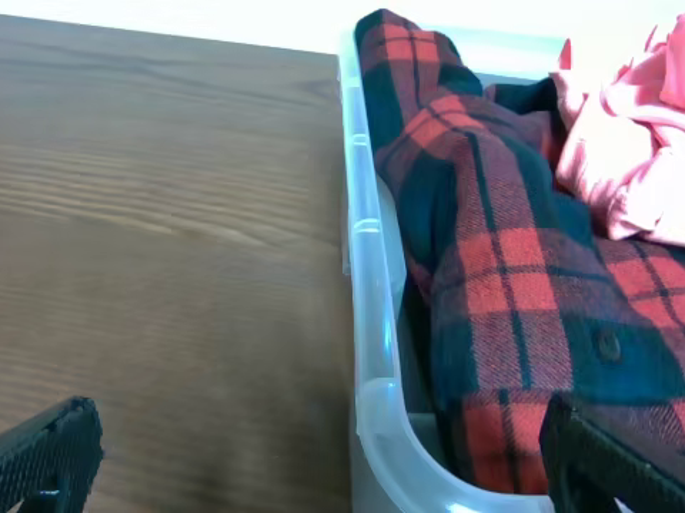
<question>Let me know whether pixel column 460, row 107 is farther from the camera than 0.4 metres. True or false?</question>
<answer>false</answer>
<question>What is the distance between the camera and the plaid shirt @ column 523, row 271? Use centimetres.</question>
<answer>15.2 centimetres.</answer>
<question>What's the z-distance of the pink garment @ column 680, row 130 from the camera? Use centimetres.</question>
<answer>Somewhere near 18.4 centimetres.</answer>
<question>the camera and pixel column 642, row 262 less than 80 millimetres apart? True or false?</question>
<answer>false</answer>
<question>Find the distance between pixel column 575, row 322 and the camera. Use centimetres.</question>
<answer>It's about 14.7 centimetres away.</answer>
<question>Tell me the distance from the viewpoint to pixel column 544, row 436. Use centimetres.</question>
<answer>10.1 centimetres, roughly.</answer>
